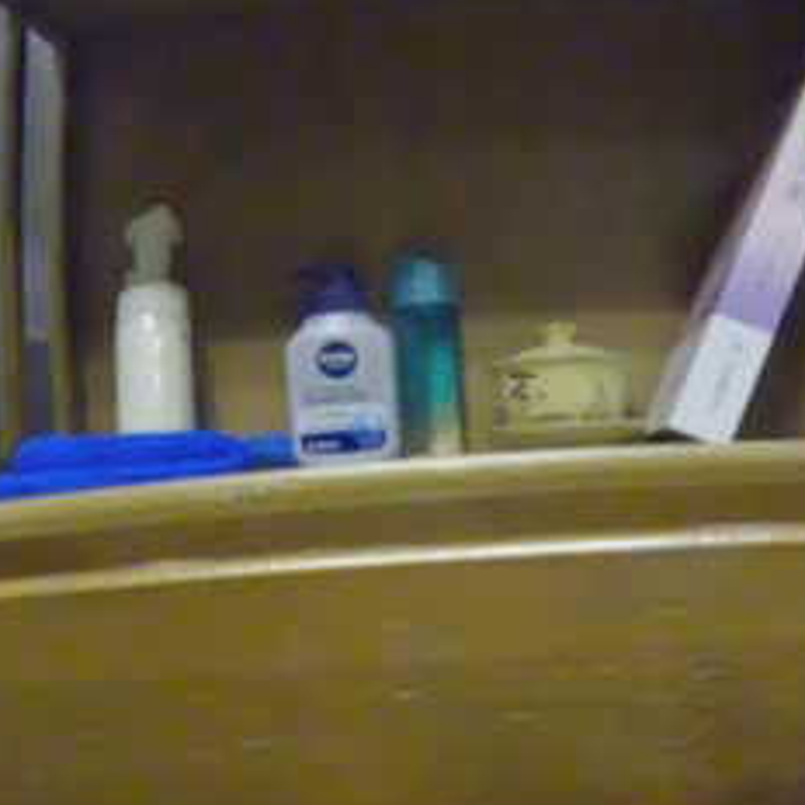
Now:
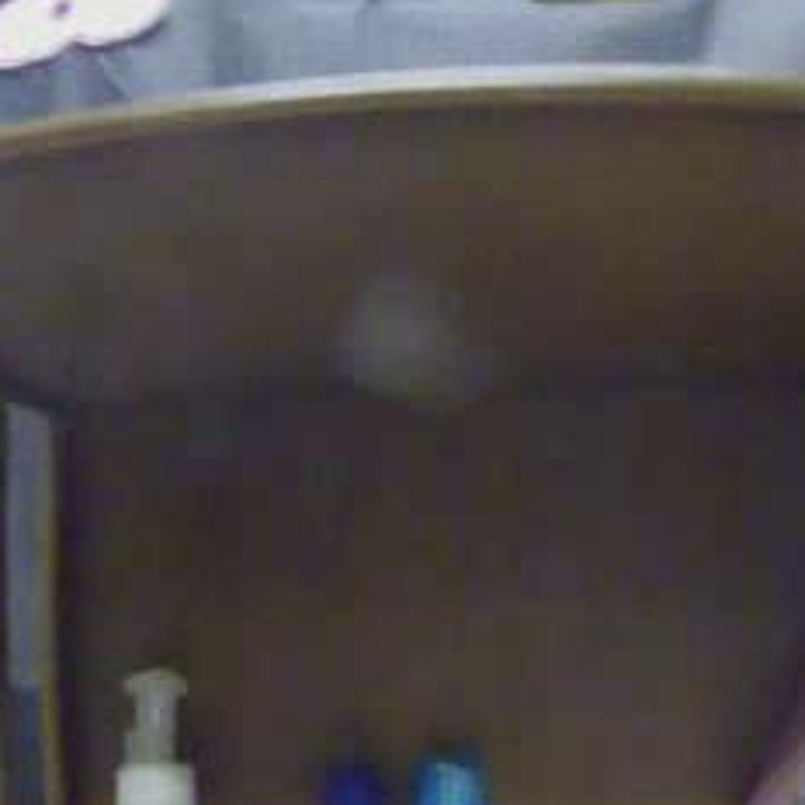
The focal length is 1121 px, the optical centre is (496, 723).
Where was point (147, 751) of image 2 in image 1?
[145, 277]
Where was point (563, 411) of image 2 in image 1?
[506, 6]
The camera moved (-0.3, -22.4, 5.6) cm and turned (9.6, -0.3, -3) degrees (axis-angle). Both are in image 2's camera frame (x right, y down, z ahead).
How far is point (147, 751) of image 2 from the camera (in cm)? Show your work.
Same point in image 1: (145, 277)
Lens distortion: too large to triangulate
Estimated depth ~ 57.8 cm
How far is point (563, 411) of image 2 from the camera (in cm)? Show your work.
Same point in image 1: (506, 6)
Lens distortion: too large to triangulate
Estimated depth ~ 59.1 cm
